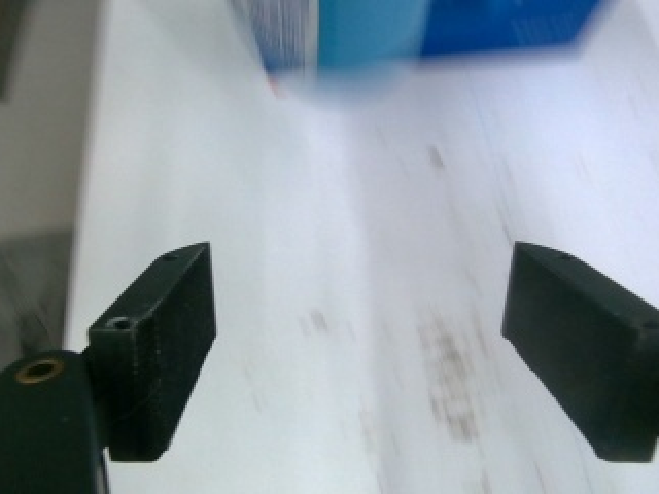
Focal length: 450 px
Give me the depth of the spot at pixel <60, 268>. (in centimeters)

~39.6 cm

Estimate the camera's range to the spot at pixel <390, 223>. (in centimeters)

~30.3 cm

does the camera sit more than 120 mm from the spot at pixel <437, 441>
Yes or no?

yes

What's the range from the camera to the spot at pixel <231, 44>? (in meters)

~0.365 m

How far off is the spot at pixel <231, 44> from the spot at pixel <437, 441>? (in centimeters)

~33.1 cm

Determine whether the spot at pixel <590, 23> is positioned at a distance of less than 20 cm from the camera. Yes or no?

no

